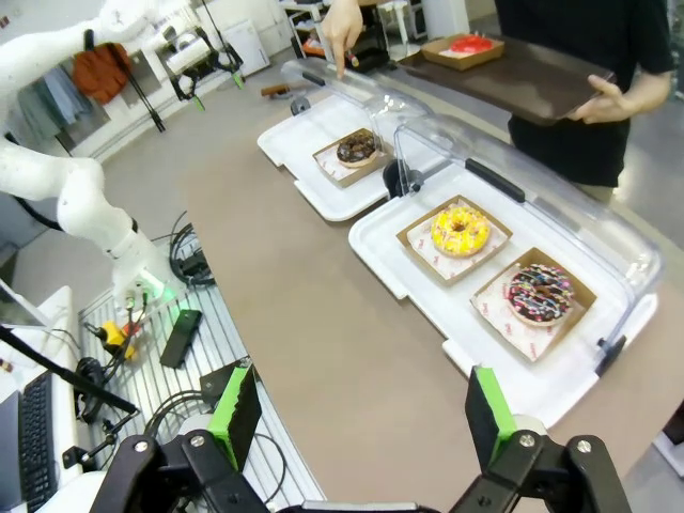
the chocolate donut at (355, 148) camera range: 81.9 cm.
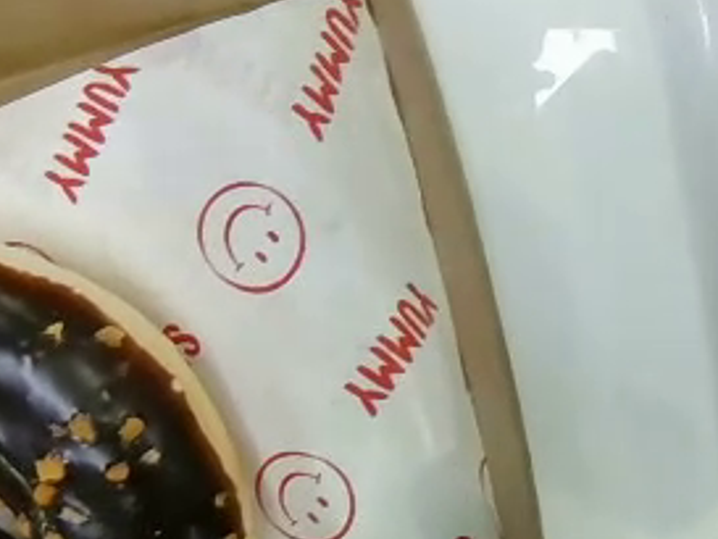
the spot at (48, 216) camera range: 15.2 cm.
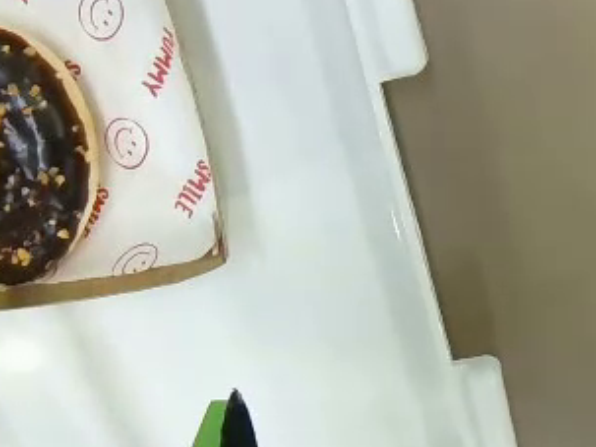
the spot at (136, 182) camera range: 24.2 cm.
